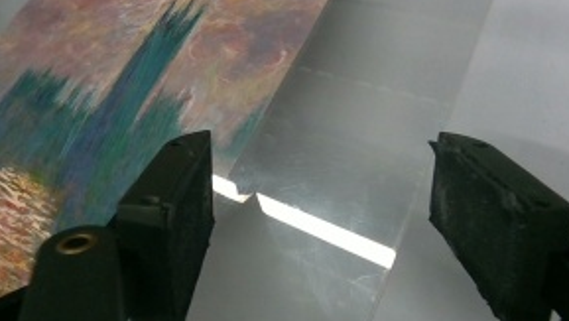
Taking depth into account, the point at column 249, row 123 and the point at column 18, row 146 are 3.5 inches apart.
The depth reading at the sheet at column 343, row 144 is 6.0 inches.
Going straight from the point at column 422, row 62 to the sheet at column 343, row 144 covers 1.6 inches.
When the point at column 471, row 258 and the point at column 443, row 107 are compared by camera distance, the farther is the point at column 443, row 107.
